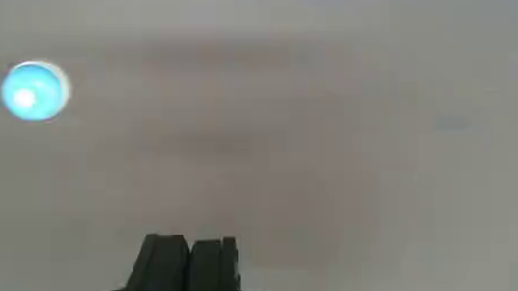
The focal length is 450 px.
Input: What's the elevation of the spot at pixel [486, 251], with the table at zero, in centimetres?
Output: Approx. 0.0 centimetres
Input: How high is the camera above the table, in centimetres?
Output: Approx. 46.4 centimetres
